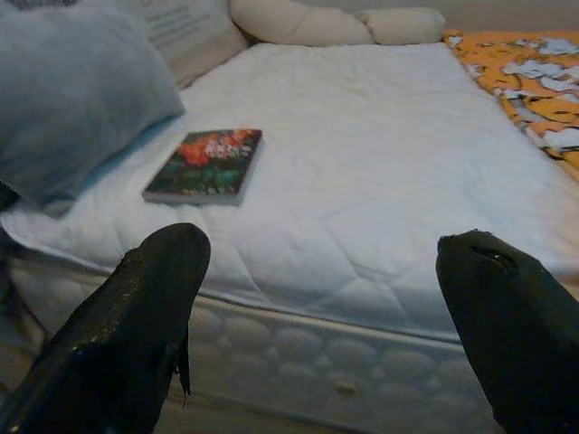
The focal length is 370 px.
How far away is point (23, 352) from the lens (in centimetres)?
64.3

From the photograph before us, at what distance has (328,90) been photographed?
886 mm

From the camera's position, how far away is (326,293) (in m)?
0.433

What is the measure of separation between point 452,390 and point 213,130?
1.793ft

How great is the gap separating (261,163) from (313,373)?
1.065ft

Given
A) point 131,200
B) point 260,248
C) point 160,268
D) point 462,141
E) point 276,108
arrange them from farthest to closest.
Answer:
point 276,108 → point 462,141 → point 131,200 → point 260,248 → point 160,268

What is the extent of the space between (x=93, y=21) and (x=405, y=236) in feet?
1.916

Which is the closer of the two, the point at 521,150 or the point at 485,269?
the point at 485,269

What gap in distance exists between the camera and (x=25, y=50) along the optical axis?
19.18 inches

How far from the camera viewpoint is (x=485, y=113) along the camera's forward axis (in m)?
0.739

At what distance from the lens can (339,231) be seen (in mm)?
462

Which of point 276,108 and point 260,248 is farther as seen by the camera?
point 276,108

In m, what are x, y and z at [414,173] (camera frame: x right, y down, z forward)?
(0.184, -0.073, 0.561)

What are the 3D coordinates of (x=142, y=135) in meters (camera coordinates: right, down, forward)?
(-0.288, -0.166, 0.712)

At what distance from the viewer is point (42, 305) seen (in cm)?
55.0

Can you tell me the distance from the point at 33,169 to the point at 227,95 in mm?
496

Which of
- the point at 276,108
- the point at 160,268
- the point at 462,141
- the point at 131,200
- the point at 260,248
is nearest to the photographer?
the point at 160,268

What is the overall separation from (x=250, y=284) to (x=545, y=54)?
3.632 feet

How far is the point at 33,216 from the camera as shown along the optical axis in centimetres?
51.9

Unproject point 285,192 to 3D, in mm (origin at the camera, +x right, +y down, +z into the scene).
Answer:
(-11, -42, 533)

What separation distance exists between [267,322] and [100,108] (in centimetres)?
40.7

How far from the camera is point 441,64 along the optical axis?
1.035 metres

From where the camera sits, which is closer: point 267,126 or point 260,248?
point 260,248
